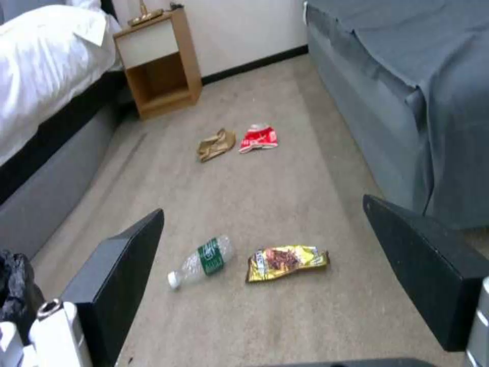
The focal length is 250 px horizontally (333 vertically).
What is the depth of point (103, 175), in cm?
129.9
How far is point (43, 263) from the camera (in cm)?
91.1
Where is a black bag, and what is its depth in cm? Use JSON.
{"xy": [21, 297], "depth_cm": 38.6}
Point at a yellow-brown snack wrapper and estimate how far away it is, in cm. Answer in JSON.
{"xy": [269, 264], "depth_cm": 63.6}
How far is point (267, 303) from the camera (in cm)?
57.9
